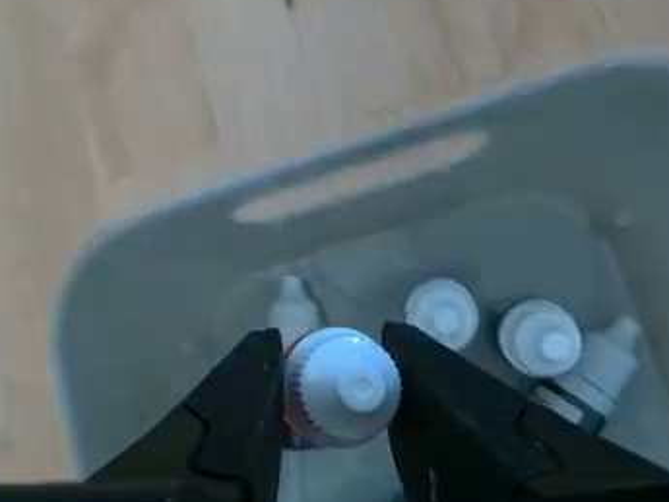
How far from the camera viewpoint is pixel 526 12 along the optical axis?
0.193 metres

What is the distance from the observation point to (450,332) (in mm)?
173

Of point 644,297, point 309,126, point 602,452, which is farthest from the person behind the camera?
point 309,126

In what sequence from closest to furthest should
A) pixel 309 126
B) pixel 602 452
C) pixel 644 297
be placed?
pixel 602 452, pixel 644 297, pixel 309 126

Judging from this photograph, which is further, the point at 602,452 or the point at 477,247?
the point at 477,247

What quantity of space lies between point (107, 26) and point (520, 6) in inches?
5.38

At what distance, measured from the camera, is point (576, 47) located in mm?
190

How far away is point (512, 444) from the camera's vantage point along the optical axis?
0.068 meters

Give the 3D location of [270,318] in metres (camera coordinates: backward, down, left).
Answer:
(-0.187, 0.020, 0.019)

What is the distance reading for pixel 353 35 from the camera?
19.9 centimetres

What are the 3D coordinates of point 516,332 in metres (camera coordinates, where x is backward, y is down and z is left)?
(-0.169, 0.021, -0.046)

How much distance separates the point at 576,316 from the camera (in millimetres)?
180

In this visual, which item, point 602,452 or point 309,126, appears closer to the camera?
point 602,452

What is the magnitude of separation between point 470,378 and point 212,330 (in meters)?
0.114

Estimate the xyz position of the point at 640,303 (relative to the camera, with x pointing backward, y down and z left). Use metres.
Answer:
(-0.176, 0.014, -0.081)

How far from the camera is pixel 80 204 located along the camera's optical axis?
8.13 inches

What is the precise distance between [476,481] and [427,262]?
118 mm

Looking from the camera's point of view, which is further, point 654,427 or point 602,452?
point 654,427

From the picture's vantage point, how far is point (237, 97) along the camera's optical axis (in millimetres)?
202

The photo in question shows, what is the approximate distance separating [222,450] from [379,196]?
125 mm

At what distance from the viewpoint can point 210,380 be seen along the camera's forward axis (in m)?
0.082

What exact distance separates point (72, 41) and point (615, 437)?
212 mm

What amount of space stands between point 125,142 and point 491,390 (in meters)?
0.163
